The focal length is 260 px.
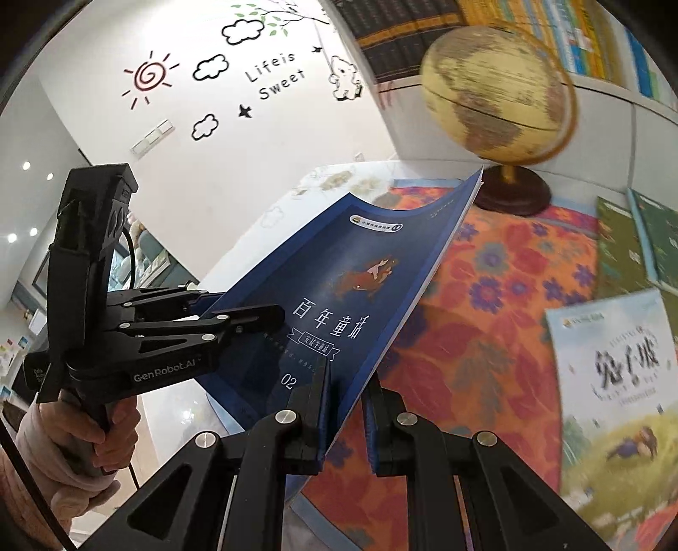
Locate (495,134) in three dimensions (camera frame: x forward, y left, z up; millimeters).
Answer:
(200, -164, 175)

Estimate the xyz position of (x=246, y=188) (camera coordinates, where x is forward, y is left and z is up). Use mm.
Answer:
(1357, 555, 645)

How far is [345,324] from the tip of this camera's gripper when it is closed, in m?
0.035

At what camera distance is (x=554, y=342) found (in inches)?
6.73

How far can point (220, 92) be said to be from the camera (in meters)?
1.021

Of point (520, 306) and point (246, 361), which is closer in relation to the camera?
point (246, 361)

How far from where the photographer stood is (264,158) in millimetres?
1367

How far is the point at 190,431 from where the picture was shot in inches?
11.65

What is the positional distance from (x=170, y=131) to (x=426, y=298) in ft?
4.864

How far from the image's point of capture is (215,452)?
0.199 ft

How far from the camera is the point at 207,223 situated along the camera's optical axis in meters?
1.266

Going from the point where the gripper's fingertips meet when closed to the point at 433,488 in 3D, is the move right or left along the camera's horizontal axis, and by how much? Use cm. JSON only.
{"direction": "right", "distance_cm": 2.2}

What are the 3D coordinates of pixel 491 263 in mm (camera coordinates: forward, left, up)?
(256, -169, 40)

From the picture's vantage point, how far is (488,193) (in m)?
0.317

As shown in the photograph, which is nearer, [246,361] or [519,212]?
[246,361]

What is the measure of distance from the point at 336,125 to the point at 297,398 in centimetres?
204.0

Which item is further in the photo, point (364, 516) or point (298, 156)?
point (298, 156)

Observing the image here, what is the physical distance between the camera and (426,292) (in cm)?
27.3

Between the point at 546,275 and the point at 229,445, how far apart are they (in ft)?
0.992

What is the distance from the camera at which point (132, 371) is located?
8.5cm

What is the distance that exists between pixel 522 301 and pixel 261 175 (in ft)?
5.071

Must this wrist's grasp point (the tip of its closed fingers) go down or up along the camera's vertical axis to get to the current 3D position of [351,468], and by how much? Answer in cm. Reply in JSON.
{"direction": "down", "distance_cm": 11.3}

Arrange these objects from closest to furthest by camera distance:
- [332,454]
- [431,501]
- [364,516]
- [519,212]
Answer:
[431,501] < [364,516] < [332,454] < [519,212]

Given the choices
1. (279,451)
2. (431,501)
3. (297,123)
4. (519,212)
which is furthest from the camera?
(297,123)

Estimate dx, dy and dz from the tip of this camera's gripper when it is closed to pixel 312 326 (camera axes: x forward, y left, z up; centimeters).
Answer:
(3.9, 2.0, 1.8)

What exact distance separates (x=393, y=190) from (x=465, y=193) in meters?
0.332

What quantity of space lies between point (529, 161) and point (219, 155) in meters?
1.465
